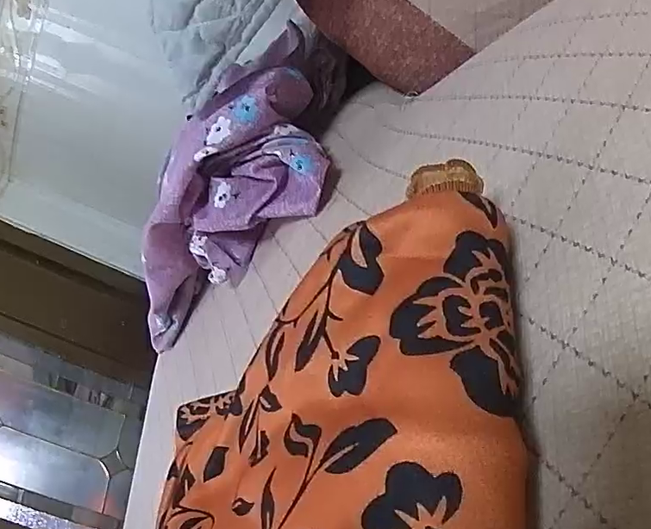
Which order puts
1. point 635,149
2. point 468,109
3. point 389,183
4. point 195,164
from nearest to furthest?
point 635,149
point 468,109
point 389,183
point 195,164

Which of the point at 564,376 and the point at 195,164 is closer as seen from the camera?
the point at 564,376

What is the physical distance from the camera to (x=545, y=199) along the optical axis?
0.210 meters

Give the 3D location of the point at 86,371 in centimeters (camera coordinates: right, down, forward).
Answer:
(-51.7, 19.7, 103.8)

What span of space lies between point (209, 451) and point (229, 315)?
0.251m

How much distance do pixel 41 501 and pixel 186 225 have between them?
71.7cm

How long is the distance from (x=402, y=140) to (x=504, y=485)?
303 millimetres

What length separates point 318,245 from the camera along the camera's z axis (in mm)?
404

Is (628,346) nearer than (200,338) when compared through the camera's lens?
Yes

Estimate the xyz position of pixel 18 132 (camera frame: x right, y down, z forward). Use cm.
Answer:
(-65.5, -32.2, 97.6)

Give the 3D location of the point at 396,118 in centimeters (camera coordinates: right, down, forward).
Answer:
(5.4, -12.4, 43.0)

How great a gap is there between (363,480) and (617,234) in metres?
0.121

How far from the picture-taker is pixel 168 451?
0.533m

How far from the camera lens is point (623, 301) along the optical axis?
0.150m

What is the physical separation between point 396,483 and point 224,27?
15.20 inches

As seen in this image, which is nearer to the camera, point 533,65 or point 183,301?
point 533,65

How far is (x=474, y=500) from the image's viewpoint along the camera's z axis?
0.122 meters

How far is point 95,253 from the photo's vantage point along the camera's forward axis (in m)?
1.144

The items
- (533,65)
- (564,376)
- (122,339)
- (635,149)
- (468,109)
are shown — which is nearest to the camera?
(564,376)

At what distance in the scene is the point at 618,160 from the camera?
18.4 centimetres

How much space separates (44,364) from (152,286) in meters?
0.602

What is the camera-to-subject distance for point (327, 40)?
0.505 meters

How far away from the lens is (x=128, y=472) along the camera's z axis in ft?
3.225
